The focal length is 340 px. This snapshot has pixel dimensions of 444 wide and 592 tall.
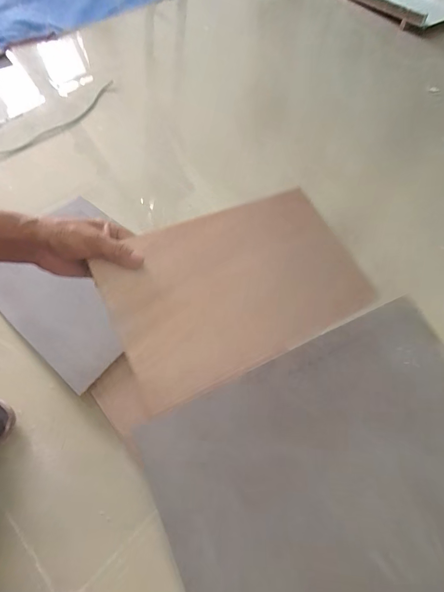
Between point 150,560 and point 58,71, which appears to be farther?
point 58,71

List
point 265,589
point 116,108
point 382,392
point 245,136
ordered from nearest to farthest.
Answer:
point 265,589
point 382,392
point 116,108
point 245,136

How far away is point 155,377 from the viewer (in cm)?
36.1

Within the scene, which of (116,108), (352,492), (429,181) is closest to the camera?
(352,492)

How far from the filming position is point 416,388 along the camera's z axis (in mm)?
555

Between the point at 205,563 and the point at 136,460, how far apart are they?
160 millimetres

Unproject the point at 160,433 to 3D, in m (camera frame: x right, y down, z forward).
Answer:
(-0.092, 0.206, 0.512)

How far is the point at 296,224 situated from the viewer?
0.48 m

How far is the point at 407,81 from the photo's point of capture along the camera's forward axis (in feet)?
3.26

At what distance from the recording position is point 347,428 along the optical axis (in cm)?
52.3

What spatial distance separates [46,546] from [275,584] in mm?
306

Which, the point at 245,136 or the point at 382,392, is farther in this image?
the point at 245,136

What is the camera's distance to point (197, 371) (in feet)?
1.20

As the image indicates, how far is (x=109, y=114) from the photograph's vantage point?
0.89 meters

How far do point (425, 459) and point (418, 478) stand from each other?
31 millimetres

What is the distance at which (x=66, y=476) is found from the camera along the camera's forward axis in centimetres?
49.9

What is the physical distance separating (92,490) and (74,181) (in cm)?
73.4

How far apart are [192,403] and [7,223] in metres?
0.35

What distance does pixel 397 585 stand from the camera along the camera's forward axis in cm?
44.4

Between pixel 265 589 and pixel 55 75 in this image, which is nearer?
pixel 265 589

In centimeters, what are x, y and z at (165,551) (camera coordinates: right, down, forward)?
(-7.7, 34.5, 46.5)

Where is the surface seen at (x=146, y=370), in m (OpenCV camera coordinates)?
(-0.081, 0.079, 0.363)

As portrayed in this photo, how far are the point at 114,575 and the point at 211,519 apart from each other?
0.466ft
